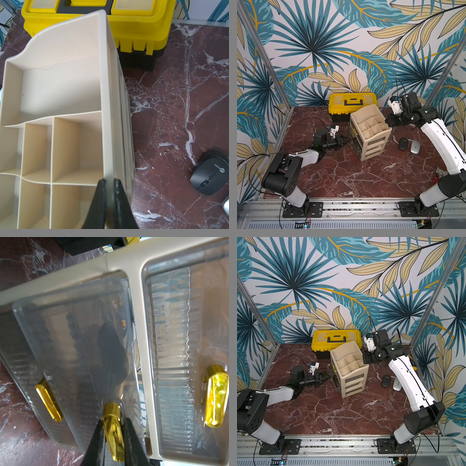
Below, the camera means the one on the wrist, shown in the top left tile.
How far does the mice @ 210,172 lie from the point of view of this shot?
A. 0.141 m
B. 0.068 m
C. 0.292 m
C.

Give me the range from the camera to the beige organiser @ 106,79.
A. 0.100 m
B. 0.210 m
A.

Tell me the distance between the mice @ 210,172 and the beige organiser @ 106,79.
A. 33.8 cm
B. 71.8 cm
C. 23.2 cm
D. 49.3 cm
A.

